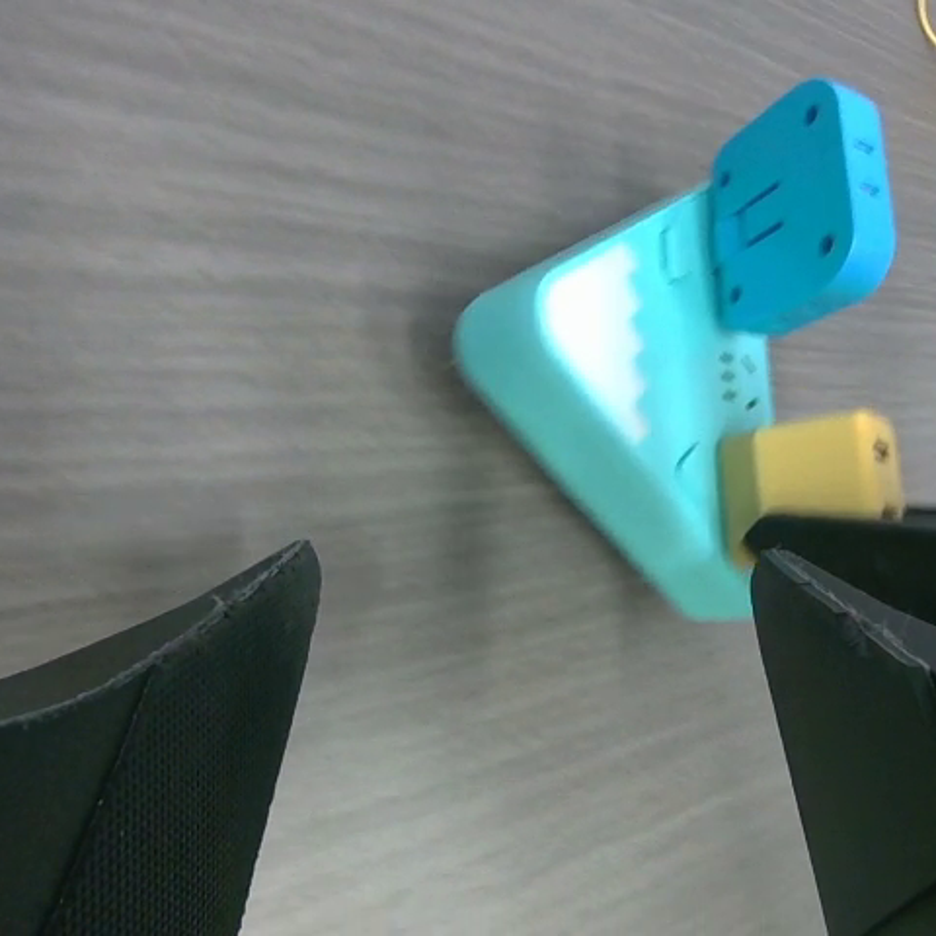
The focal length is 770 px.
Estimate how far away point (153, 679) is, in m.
0.087
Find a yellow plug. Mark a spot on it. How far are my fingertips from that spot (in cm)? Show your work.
Where the fingertips would meet: at (542, 566), depth ≈ 14.9 cm
Yellow plug: at (833, 467), depth ≈ 20.5 cm
Forward = object depth - fingertip depth = 20.5 - 14.9 = 5.6 cm
Right of the fingertips ≈ 7.7 cm
Down from the fingertips ≈ -2.0 cm
Distance = sqrt(forward^2 + right^2 + down^2) = sqrt(5.6^2 + 7.7^2 + (-2.0)^2) = 9.7 cm
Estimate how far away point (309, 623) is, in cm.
14.4
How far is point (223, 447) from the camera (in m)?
0.188
